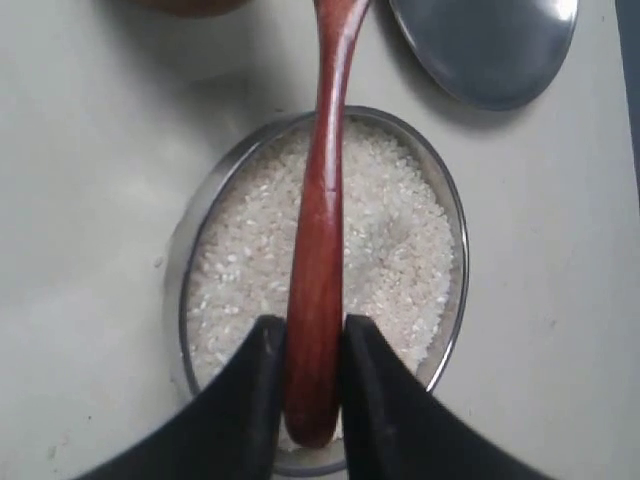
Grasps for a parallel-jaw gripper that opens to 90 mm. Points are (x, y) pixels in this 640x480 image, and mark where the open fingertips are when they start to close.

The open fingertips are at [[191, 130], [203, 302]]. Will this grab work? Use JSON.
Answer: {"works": false, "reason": "slips"}

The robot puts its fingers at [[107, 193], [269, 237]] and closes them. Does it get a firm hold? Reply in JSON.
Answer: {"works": true}

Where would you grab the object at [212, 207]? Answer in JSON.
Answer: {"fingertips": [[155, 205], [229, 238]]}

